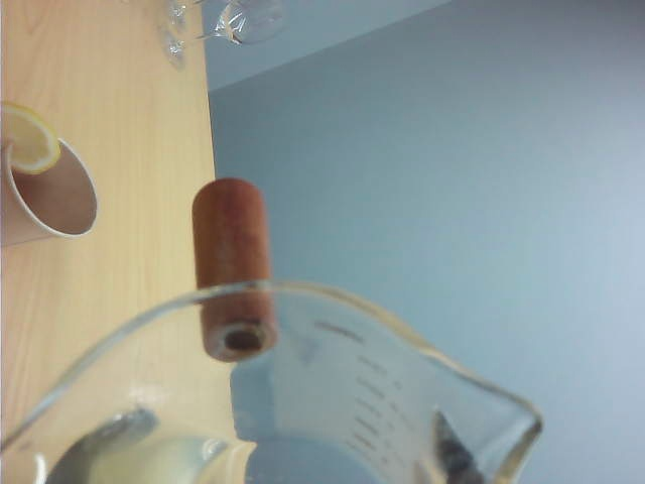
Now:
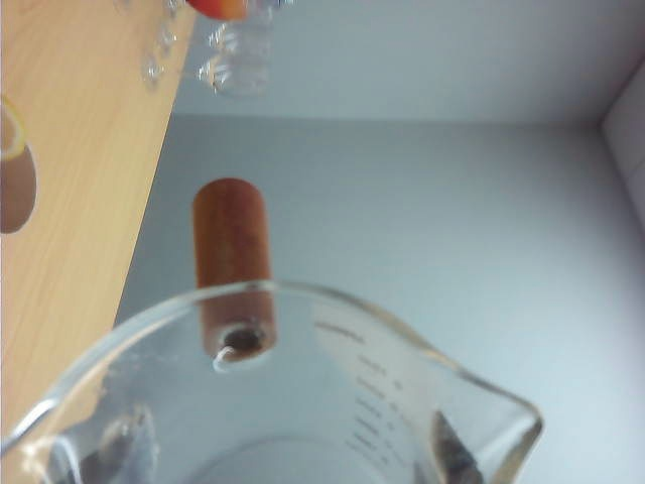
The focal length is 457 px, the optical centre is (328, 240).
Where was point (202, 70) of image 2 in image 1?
[218, 27]
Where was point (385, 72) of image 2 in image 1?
out of view
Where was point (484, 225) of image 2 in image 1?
[569, 86]
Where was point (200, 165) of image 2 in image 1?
[258, 129]
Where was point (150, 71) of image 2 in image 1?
[172, 48]
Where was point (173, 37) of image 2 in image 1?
[183, 7]
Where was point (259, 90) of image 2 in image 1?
[278, 25]
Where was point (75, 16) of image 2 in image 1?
[81, 18]
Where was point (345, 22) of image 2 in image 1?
out of view
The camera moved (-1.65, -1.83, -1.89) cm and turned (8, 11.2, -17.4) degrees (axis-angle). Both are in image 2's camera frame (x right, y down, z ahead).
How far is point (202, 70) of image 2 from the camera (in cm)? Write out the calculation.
Match in image 1: (218, 27)
Lens distortion: small
With the camera's turn undone = (218, 27) rotated by (-8, -11.2, 17.4) degrees = (190, 55)
Disparity in y = 55 - 70 = -15 px
Pixels from centre = 55 - 240 = -185 px
Depth = (focal length * move down - pixels from centre * move ahead) / disparity = (457 * (-1.83) - (-185) * (-1.89)) / (-15) = (-836.31 - 349.65) / (-15) = -1185.96 / (-15) = 79.1 cm
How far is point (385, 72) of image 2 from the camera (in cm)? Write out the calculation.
Match in image 1: out of view, so can't triangulate
Estimated depth ≈ 217.0 cm
